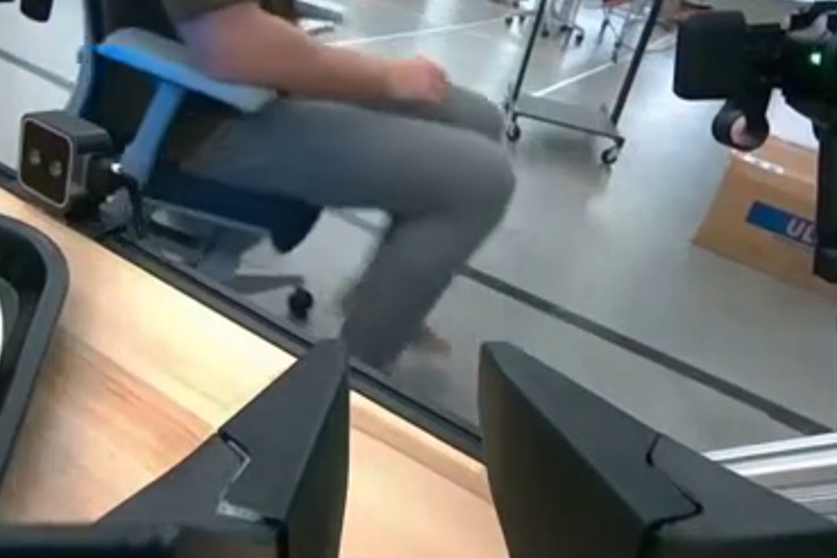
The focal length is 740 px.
The tray at pixel (x=21, y=259) is to the right of the end effector, true? Answer yes or no.
Answer: no
What's the approach distance from the fingertips to the tray at pixel (x=21, y=259)? I need it in centimeters.
Answer: around 23cm
